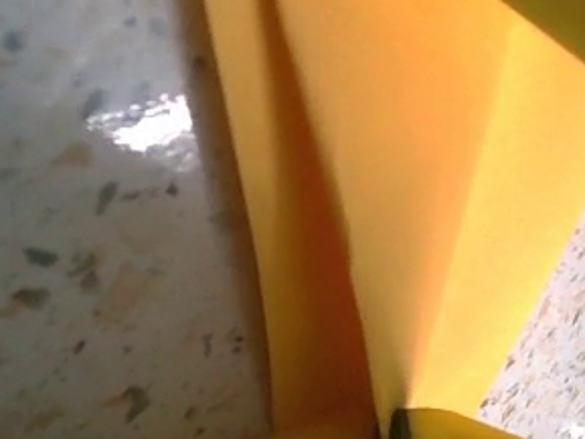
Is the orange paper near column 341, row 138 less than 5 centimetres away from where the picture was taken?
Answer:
no
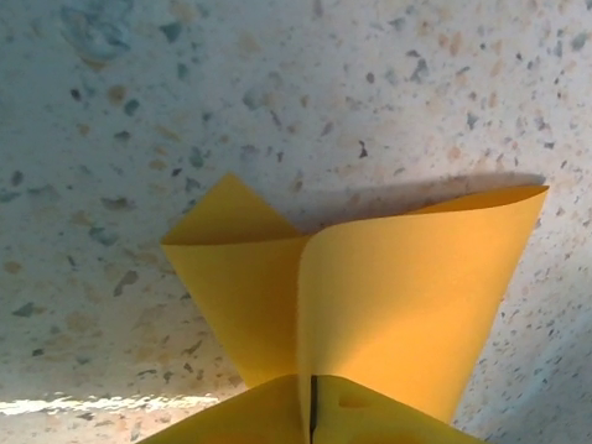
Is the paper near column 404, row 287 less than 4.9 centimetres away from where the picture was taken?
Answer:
no
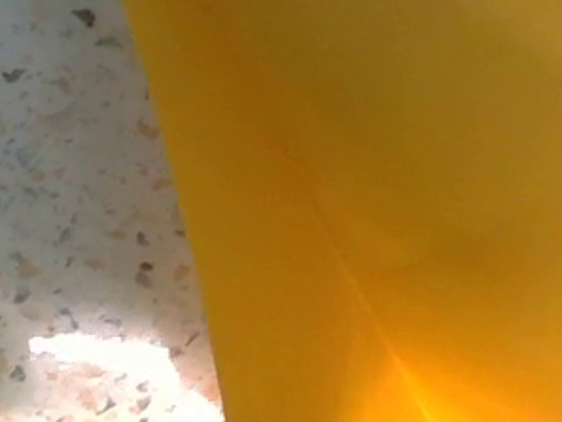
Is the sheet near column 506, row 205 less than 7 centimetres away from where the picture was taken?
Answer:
no
